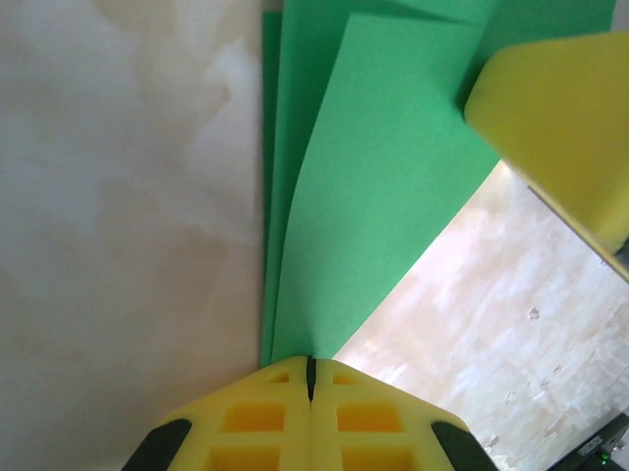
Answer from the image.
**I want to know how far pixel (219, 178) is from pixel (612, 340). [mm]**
294 millimeters

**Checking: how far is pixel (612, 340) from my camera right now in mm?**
250 millimeters

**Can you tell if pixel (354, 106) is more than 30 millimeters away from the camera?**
yes

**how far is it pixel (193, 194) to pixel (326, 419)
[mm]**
43 millimeters

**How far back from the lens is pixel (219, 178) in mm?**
62 millimeters

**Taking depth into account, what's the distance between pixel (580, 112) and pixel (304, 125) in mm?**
45 millimeters

